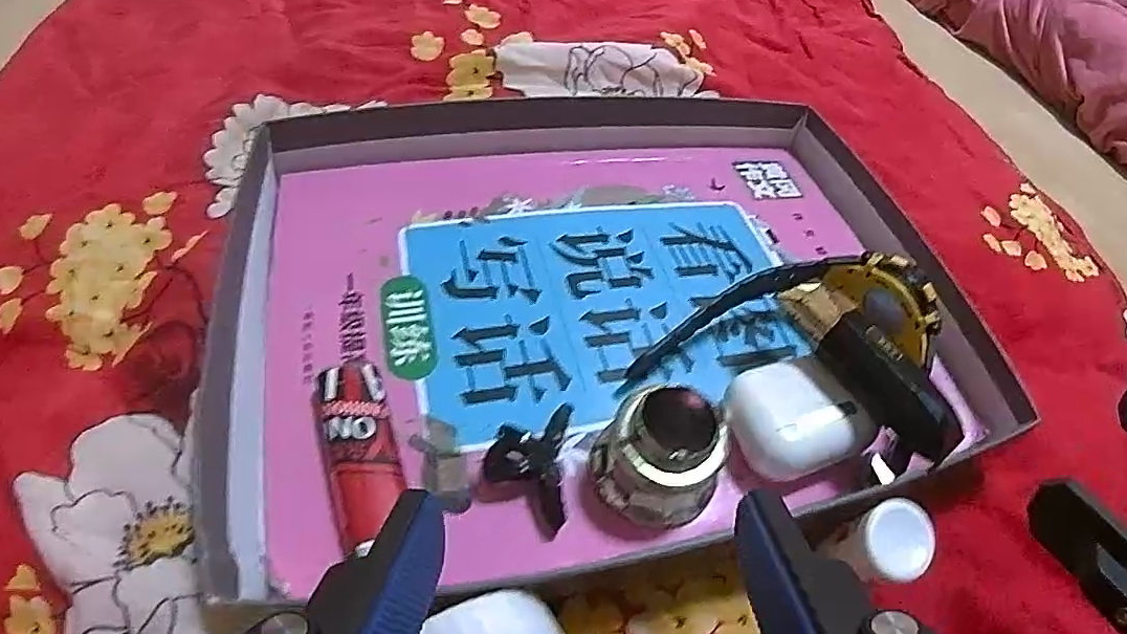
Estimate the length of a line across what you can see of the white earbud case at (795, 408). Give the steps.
Physical size ≈ 4.2 cm
Opposite edges: (775, 363), (822, 470)
Size in the image = √((822 - 775)² + (470 - 363)²) = 117 px
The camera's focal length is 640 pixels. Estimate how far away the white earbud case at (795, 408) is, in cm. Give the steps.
Depth = focal length · physical size / size in the image = 640 · 4.2 / 117 = 23.0 cm
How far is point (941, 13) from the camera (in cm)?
68.9
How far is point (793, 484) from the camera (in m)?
0.22
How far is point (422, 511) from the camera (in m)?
0.11
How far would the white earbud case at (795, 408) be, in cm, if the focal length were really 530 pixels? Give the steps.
Depth = focal length · physical size / size in the image = 530 · 4.2 / 117 = 19.0 cm
